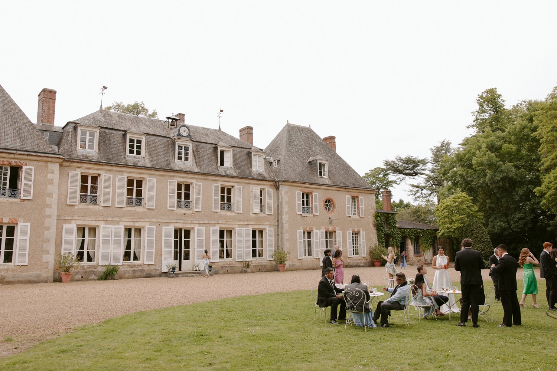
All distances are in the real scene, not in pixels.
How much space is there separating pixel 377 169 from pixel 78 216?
97.1 ft

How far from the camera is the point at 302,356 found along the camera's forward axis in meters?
5.53

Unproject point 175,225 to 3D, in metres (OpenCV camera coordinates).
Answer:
(-5.06, 1.95, 19.78)

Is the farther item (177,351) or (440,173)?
(440,173)

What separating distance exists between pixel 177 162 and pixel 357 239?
41.4 ft

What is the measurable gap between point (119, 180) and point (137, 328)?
12768mm

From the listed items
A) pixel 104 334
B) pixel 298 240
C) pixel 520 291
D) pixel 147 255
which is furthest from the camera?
pixel 298 240

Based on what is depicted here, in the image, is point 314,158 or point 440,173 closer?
point 314,158

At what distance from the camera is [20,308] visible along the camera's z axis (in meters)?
9.68

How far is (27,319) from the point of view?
823 centimetres

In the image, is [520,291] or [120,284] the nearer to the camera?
[520,291]

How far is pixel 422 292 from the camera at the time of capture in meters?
8.16

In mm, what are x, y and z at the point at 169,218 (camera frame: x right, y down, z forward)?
(-5315, 1626, 19656)

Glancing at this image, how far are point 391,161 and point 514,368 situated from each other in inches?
1401

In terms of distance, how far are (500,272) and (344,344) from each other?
11.7 feet

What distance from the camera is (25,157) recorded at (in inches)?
631

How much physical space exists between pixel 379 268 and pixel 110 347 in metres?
20.0

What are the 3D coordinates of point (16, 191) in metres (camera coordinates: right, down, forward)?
(-10.33, 0.26, 15.82)

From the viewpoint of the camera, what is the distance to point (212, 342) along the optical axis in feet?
20.4

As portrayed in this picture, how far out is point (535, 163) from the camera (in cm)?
2641

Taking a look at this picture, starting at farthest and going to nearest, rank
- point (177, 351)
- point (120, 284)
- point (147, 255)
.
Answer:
point (147, 255) → point (120, 284) → point (177, 351)

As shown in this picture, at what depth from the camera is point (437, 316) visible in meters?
8.30

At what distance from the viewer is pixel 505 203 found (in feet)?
89.2
